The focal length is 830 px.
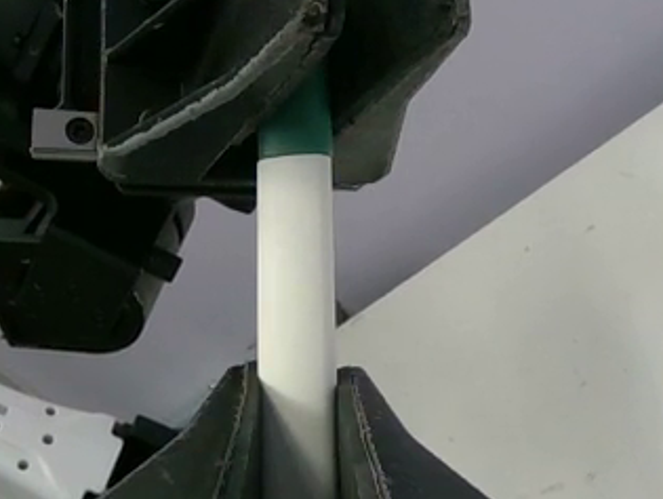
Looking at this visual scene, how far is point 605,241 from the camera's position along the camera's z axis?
1.778 ft

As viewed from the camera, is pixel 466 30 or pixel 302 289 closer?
pixel 466 30

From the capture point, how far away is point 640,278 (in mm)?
496

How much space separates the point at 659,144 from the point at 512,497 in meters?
0.27

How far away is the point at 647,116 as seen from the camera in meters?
0.60

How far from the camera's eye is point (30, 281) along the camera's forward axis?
292 millimetres

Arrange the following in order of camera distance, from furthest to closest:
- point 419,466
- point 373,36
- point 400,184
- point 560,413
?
point 400,184
point 560,413
point 373,36
point 419,466

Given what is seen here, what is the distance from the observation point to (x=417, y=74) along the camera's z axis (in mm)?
121

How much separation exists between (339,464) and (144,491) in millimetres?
35

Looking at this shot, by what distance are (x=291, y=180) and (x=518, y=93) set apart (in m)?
0.53

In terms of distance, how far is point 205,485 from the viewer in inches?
3.51

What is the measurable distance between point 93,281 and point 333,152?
159 millimetres

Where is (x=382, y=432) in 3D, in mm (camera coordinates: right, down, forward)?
(6, 23, 106)

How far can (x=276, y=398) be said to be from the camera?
0.13 m

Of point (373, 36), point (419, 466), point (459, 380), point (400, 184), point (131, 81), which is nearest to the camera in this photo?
point (419, 466)

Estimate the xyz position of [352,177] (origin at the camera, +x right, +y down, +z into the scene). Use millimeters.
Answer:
(4, -15, 173)

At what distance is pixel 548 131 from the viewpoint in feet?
2.14

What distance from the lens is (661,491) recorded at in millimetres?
391

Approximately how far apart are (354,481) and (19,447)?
0.36 meters

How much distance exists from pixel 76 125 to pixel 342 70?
6.8 cm

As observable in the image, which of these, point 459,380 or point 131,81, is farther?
point 459,380

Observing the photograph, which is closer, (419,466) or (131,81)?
(419,466)

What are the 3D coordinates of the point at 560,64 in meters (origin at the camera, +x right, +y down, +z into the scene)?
(0.172, -0.139, 0.624)
